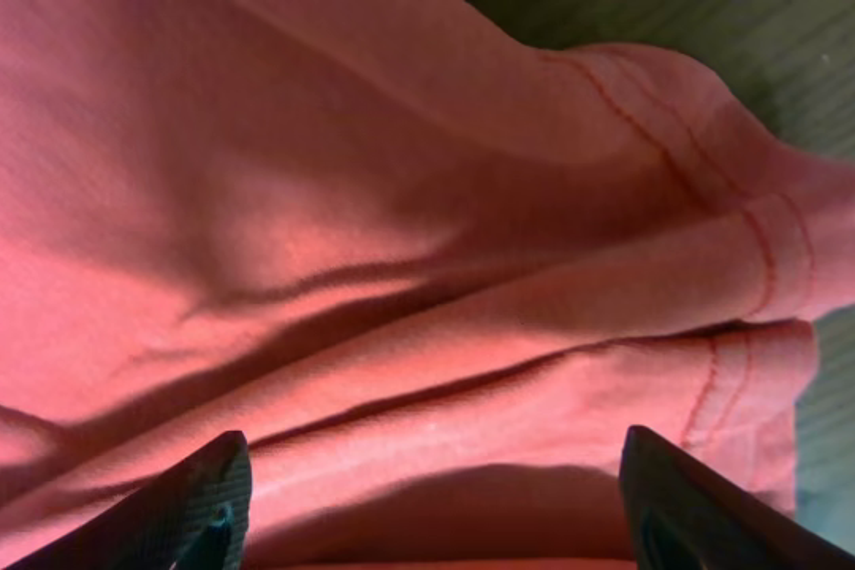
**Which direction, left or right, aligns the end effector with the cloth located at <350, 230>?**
The cloth located at <350, 230>? left.

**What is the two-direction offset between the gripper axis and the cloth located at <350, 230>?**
It's 0.7 in to the left and 1.4 in up.

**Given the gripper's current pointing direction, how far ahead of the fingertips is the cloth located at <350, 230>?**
1.2 in from the fingertips.

